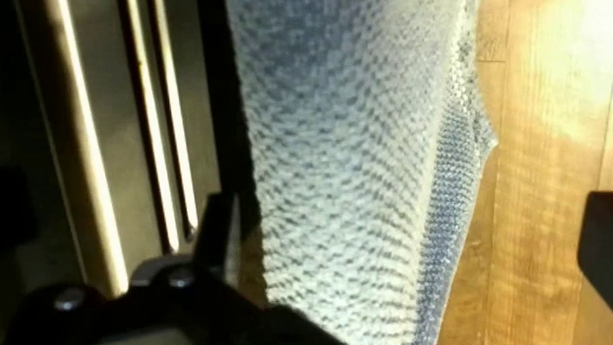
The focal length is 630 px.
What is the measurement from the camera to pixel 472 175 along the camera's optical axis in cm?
38.1

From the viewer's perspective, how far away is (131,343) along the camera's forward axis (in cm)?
11.2

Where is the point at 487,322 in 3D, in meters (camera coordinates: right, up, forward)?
(0.326, -0.271, 1.157)

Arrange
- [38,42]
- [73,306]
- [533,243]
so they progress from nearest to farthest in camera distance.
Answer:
1. [73,306]
2. [38,42]
3. [533,243]

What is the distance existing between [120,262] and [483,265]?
100.6cm

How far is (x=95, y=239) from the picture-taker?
0.17 m

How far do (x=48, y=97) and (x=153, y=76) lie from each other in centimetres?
4.3

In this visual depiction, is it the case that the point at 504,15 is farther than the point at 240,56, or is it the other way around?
the point at 504,15

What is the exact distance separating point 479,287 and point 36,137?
3.522 ft

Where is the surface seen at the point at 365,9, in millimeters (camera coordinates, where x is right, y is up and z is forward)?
(15, 41, 157)

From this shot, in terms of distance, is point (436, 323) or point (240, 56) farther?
point (436, 323)

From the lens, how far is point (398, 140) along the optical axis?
0.630ft

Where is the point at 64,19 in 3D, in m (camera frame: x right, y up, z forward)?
(-0.057, 0.036, 0.146)

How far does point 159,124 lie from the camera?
190 mm

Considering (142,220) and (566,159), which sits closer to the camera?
(142,220)

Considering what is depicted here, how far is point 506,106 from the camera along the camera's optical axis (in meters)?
0.97

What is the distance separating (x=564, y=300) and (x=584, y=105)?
34.7 centimetres

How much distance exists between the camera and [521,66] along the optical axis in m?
0.94

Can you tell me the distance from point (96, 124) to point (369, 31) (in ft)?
0.24

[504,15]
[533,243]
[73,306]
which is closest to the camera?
[73,306]

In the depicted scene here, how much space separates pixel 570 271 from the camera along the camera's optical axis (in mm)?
1058

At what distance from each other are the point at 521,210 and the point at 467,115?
691mm

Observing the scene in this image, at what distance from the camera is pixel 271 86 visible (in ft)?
0.52
